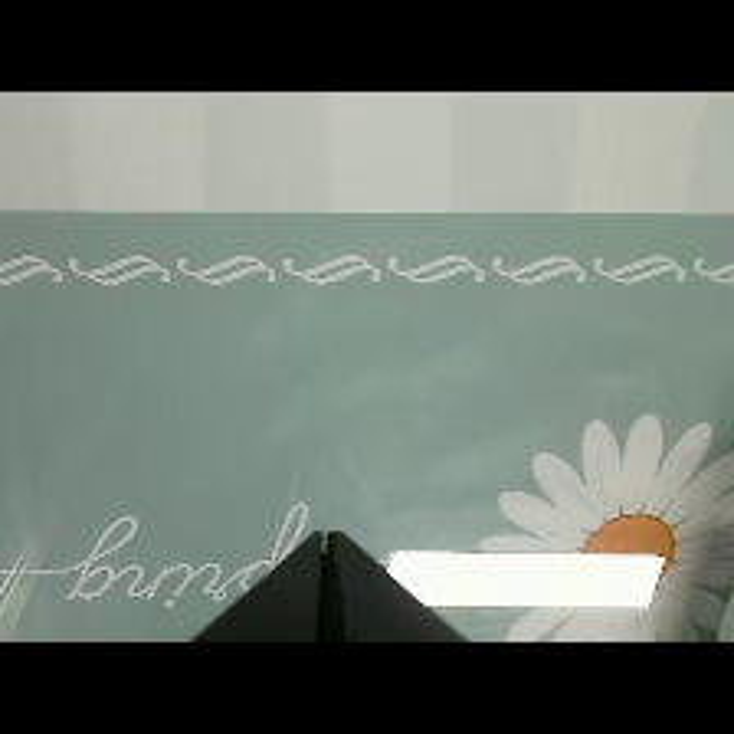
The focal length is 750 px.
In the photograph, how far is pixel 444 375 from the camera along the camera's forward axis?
29.4cm

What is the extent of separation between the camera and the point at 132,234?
263mm

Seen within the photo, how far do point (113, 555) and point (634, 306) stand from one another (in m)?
0.231

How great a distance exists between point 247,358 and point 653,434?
0.170m

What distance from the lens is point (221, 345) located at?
28.1cm

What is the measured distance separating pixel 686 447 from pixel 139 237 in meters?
0.235

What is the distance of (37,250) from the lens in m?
0.263

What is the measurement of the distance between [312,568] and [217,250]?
14.1 cm

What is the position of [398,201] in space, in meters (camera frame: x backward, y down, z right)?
(-0.267, -0.073, 0.028)

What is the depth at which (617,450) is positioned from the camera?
0.312 metres

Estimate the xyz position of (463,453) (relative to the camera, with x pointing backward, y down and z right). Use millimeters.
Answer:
(-307, 19, 59)

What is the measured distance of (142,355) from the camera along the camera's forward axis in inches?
11.04

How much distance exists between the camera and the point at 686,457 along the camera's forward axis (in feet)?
1.035

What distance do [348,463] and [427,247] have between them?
0.091 m

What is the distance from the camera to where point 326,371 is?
0.946 feet

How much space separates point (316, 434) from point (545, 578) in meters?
0.126

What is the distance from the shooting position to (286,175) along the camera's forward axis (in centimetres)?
26.0

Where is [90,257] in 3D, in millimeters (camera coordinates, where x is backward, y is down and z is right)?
(-265, -53, -81)
